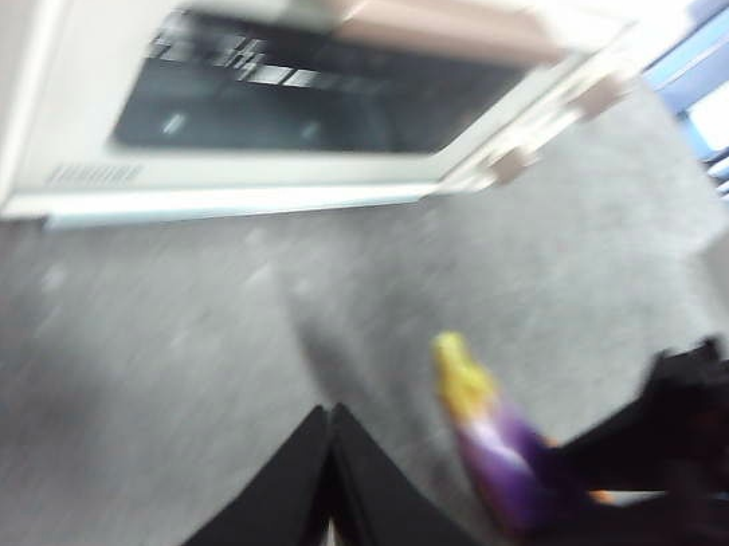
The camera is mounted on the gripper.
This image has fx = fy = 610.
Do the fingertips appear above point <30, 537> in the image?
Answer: yes
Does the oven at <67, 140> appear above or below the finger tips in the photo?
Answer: above
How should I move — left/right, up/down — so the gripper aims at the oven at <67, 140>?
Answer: left: 111mm, then up: 34mm
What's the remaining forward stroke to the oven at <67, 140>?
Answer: about 155mm
